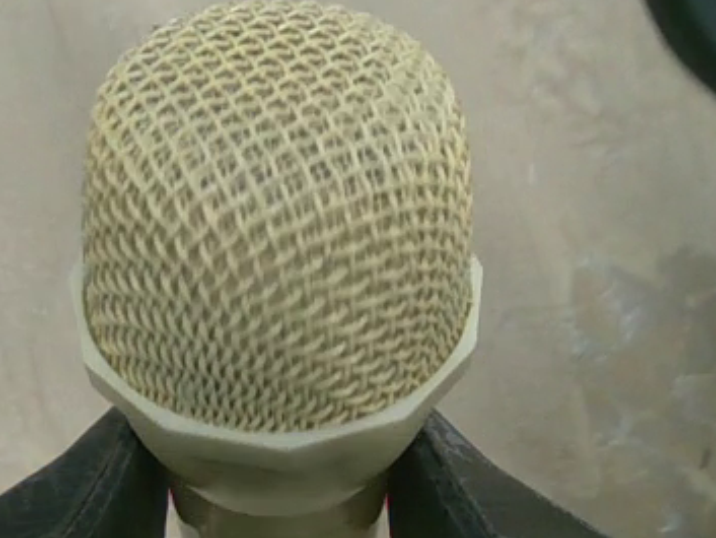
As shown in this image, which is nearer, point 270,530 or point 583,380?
point 270,530

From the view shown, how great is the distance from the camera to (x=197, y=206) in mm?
88

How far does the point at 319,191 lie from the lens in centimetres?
8.9

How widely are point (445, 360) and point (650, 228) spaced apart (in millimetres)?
189

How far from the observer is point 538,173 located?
0.268m

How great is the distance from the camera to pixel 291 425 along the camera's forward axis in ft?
0.314

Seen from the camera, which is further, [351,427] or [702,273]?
[702,273]

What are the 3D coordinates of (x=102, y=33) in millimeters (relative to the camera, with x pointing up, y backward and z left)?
(68, -251, 74)

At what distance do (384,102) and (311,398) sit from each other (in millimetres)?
33

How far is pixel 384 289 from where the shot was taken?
9.3 centimetres

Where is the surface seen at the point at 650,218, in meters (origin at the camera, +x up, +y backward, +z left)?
(0.015, -0.272, -0.087)

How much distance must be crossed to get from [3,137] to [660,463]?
0.717 feet

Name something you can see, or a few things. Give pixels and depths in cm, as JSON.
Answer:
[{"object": "cream mic", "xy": [280, 210], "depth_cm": 8.8}]

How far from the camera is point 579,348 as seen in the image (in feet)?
0.884

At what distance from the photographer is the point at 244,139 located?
0.293 feet

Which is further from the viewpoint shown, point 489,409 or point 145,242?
point 489,409

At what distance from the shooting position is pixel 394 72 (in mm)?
98
